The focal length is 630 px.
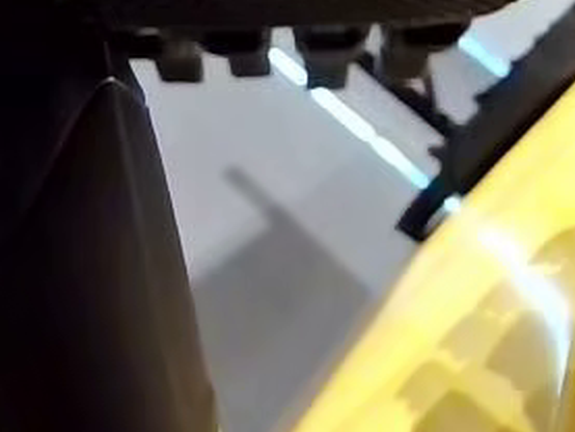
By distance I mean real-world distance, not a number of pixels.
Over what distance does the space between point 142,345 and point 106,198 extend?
0.047ft

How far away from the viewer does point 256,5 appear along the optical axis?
0.065m

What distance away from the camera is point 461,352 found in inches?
5.01

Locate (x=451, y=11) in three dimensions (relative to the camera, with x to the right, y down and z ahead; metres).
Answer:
(0.019, -0.024, 0.073)

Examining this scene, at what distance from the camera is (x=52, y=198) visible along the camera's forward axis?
47mm

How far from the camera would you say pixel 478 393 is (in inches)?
4.36

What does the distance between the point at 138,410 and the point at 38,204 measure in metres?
0.022

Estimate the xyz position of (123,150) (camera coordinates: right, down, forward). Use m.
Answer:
(-0.014, -0.005, 0.052)

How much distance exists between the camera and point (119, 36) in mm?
63

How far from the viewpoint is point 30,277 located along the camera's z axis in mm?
47

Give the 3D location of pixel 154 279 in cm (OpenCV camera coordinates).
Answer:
(-1.2, 0.6, 5.8)

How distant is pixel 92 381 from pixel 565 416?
0.073 m

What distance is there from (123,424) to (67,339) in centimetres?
1.1

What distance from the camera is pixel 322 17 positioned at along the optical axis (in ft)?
0.231

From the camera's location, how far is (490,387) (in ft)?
0.362

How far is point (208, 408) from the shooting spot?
0.073 meters

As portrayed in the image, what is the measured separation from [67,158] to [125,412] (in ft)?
0.076

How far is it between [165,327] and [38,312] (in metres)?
0.015
